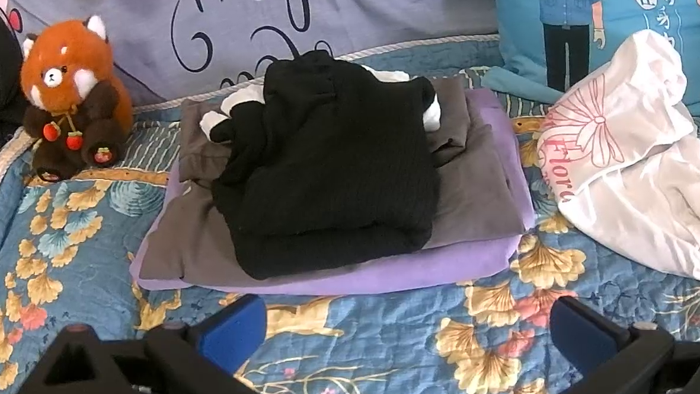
State whether the red-panda plush toy lies to the right or left of the folded black ribbed knit garment at (332, 171) as seen in the image. Answer: left
Taking the red-panda plush toy as the reference, is the folded black ribbed knit garment at (332, 171) farther or closer from the camera's point of view? Answer: closer
Given that the folded lilac cloth at (444, 266) won't move, must the folded black ribbed knit garment at (332, 171) go left or right to reach it? Answer: right
Where is the folded black ribbed knit garment at (332, 171) relative to the folded grey garment at (474, 183) in the image, left or right? Answer: left
